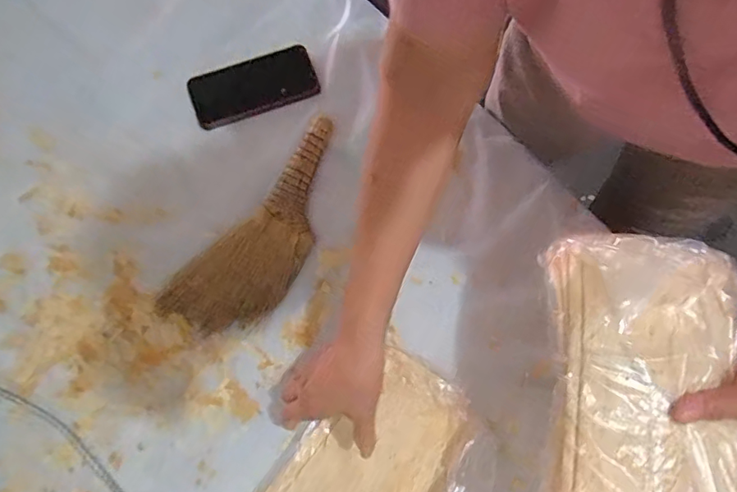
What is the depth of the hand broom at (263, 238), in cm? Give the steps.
Edge pixels: (332, 122), (160, 313)
True span across the line of sight ~ 31.5 cm
Span in the image = sqrt((332 - 160)**2 + (313 - 122)**2) = 257 px
Focal length ~ 500 px
Depth = focal length * true span / span in the image = 500 * 31.5 / 257 = 61.3 cm
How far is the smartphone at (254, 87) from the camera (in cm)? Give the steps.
Edge pixels: (192, 106), (314, 68)
True span across the line of sight ~ 17.1 cm
Span in the image = sqrt((314 - 192)**2 + (106 - 68)**2) = 128 px
Depth = focal length * true span / span in the image = 500 * 17.1 / 128 = 66.8 cm
